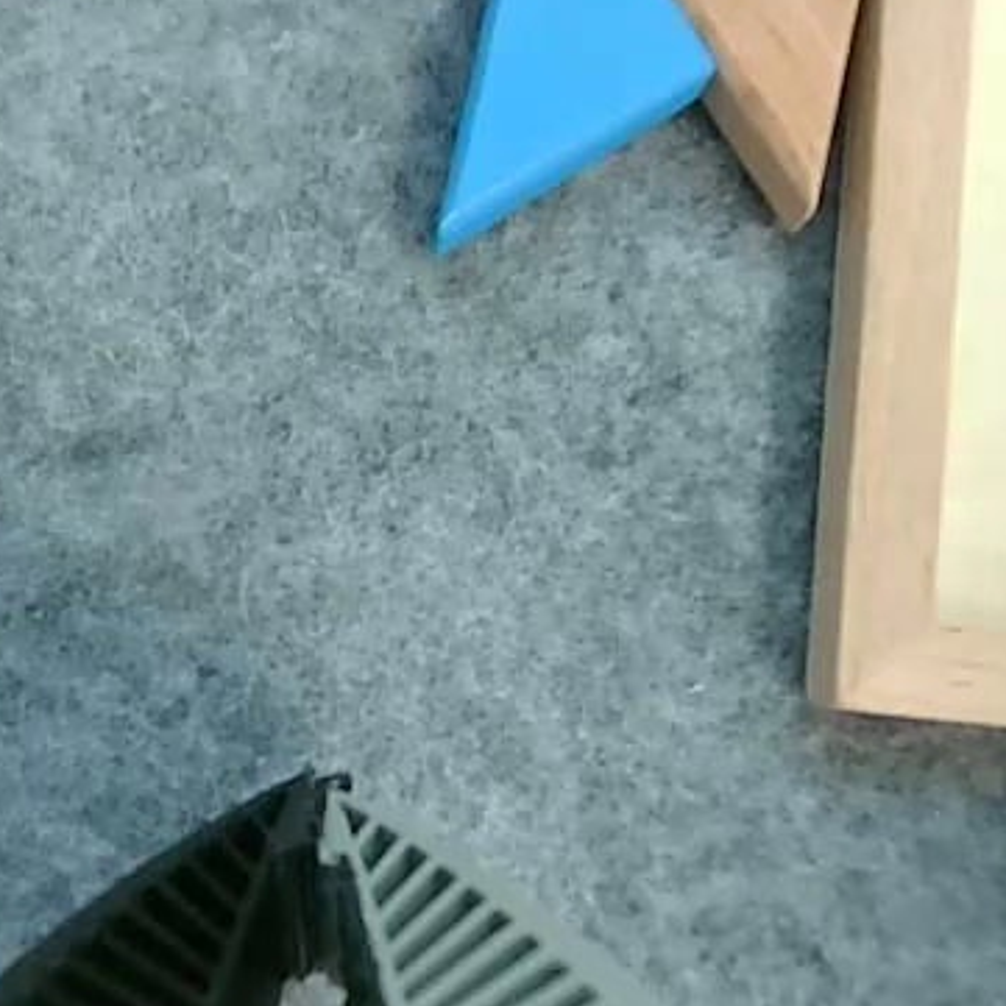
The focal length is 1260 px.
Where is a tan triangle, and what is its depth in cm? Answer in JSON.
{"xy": [778, 20], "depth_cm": 13.1}
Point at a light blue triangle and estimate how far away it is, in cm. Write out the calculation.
Pixel: (592, 54)
Opposite edges: (488, 12), (581, 165)
Size in pixels = √((581 − 488)² + (165 − 12)²) = 179 px
True size ≈ 1.8 cm
Depth = focal length × true size ÷ size in pixels = 1260 × 1.8 ÷ 179 = 12.7 cm
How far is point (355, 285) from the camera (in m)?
0.137
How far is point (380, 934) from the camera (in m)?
0.098
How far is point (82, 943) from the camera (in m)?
0.100
